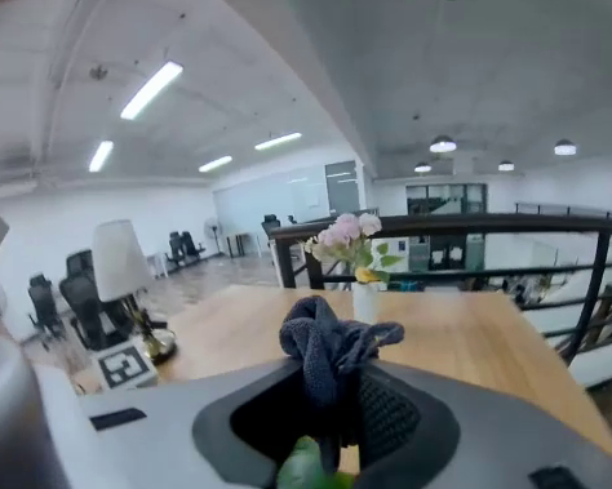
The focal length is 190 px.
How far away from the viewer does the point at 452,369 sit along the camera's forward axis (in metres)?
0.266

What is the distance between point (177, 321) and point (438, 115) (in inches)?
207.15

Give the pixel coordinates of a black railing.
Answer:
(595,280)

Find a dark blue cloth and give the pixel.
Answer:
(333, 345)

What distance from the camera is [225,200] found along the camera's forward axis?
559.1 centimetres

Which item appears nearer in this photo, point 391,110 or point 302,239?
point 302,239

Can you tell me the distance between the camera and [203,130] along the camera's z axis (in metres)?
3.996

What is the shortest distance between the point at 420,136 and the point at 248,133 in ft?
14.690

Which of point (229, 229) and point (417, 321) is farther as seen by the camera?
point (229, 229)

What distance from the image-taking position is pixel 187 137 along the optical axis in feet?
13.460

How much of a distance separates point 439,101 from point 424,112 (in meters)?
0.490

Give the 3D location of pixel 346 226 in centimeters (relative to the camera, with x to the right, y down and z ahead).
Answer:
(9.3, -4.2, 43.7)

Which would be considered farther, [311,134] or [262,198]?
[262,198]

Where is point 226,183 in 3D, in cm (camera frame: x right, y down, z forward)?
(-234.3, -177.7, 551.8)

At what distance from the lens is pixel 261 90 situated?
307.4cm

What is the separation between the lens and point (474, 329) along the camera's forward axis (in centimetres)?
34.6

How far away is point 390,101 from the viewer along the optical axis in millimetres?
3033

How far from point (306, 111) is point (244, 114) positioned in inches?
52.00

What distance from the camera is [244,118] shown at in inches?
151.49
